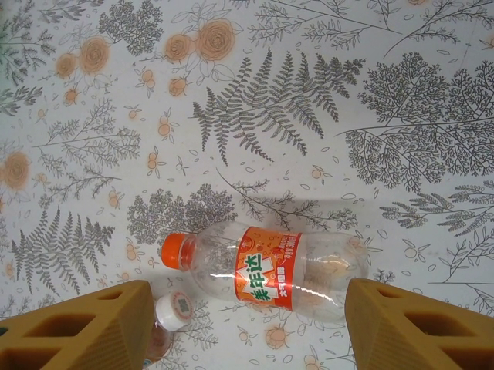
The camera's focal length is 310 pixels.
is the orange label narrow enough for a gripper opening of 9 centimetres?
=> Yes
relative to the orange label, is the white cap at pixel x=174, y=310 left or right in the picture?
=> Left
